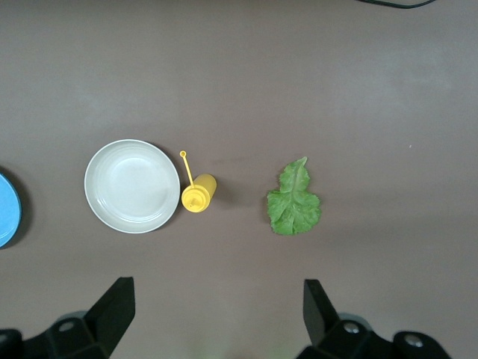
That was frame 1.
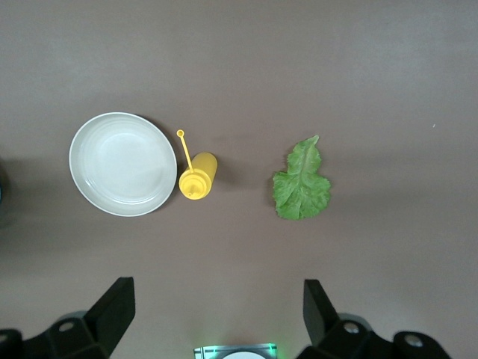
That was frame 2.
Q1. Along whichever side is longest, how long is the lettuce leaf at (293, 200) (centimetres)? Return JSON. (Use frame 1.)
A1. {"estimate_cm": 14.1}

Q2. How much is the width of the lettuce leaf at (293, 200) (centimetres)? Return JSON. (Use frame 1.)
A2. {"estimate_cm": 9.7}

